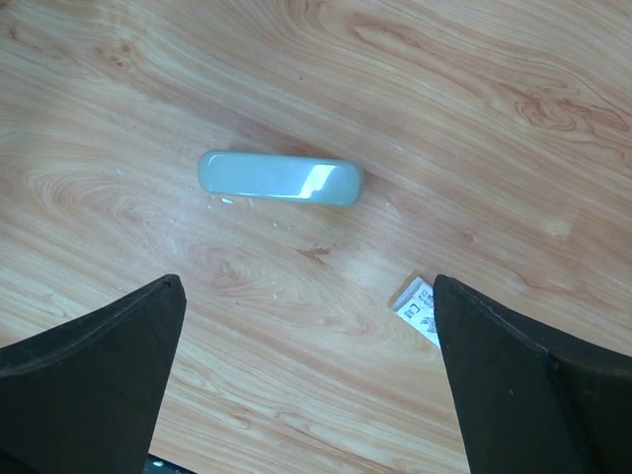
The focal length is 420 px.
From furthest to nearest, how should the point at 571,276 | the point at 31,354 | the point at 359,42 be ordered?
the point at 571,276
the point at 359,42
the point at 31,354

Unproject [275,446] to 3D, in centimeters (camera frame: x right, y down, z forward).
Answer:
(-3.3, 16.6, 33.5)

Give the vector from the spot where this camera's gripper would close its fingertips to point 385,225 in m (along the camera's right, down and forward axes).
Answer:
(0.059, -0.025, 0.160)

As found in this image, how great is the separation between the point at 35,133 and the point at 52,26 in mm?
75

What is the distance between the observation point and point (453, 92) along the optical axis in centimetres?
29.6

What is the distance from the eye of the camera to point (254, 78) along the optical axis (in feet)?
0.960

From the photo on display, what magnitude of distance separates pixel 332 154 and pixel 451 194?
9.1 centimetres

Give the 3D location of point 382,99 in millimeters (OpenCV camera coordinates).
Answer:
(47, -96, 296)

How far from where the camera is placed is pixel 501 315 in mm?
101

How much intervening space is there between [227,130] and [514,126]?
0.203 metres

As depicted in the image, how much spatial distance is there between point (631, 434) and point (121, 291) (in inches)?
12.54

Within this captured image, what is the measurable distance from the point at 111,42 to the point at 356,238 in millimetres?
220

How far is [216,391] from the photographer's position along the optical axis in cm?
32.7

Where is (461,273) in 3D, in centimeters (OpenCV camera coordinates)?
(10.8, 2.7, 31.6)

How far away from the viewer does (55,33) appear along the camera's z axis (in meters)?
0.286

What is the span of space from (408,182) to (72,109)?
9.60 inches

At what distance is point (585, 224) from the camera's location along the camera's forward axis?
311 millimetres

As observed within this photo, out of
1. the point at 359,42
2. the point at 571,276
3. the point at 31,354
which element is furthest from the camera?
the point at 571,276

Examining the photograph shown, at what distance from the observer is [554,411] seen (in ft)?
0.246

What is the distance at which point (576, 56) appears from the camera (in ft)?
0.961

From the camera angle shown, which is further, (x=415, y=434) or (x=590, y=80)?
(x=415, y=434)

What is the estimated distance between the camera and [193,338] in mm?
321

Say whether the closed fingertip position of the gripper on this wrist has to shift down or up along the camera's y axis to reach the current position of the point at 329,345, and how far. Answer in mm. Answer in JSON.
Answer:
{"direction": "down", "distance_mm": 65}

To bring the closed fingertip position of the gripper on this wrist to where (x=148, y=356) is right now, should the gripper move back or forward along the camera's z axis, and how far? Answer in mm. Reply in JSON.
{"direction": "back", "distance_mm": 34}

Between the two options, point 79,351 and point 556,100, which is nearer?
point 79,351

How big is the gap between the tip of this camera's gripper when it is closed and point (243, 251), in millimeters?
168
